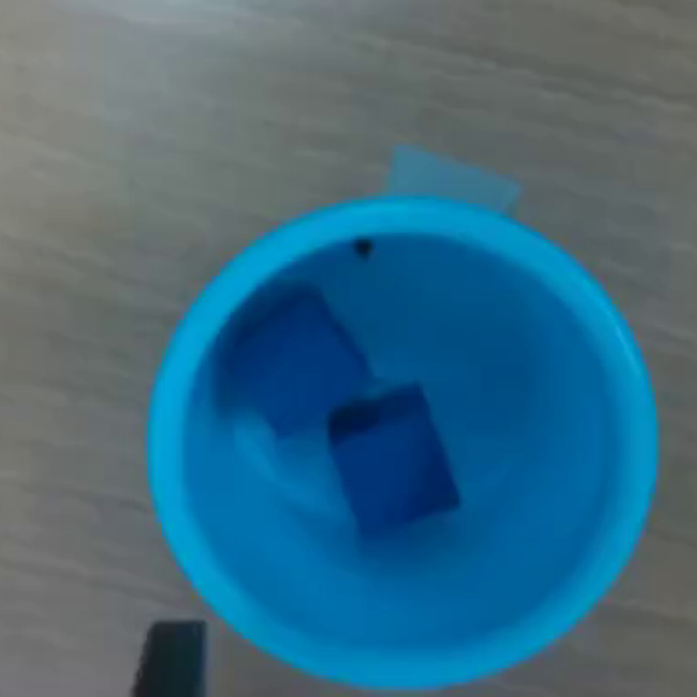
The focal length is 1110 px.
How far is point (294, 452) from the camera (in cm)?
28.9
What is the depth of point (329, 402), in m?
0.269
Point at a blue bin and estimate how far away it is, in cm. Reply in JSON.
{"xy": [187, 425], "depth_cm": 22.3}
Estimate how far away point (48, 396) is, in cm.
29.5
